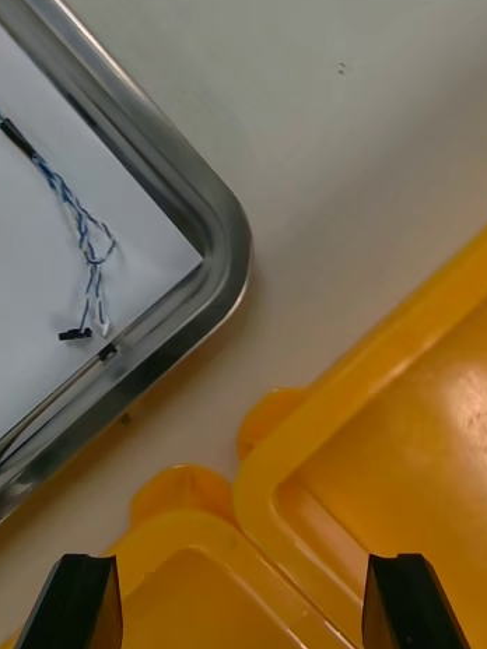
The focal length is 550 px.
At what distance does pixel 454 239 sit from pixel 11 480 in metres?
0.229

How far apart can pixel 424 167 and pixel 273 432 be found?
5.85 inches

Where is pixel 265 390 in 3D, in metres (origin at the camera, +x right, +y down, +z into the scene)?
(0.010, 0.031, 0.266)

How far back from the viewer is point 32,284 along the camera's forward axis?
247mm

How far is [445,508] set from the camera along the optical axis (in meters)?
0.280

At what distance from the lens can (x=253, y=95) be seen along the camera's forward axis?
0.810 ft

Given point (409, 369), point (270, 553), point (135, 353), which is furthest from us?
point (409, 369)

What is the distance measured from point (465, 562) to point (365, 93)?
239mm

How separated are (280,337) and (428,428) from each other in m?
0.087

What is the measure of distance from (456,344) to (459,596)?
0.432 ft

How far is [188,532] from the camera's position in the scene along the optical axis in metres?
0.202

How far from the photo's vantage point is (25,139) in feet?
0.782

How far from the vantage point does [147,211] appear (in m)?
0.248

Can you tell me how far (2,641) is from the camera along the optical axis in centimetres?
26.9

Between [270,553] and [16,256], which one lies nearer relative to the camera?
[270,553]

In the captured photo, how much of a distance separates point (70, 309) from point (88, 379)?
3.3 cm

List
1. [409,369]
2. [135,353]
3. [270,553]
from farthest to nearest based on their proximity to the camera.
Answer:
[409,369] → [135,353] → [270,553]

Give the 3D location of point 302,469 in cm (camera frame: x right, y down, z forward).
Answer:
(2.9, 7.0, 27.0)

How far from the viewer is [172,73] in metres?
0.242

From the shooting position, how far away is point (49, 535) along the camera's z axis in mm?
264

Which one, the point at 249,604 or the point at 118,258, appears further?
the point at 249,604

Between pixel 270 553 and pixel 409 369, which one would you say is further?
pixel 409 369

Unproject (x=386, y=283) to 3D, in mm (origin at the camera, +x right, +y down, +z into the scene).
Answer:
(69, -20, 265)
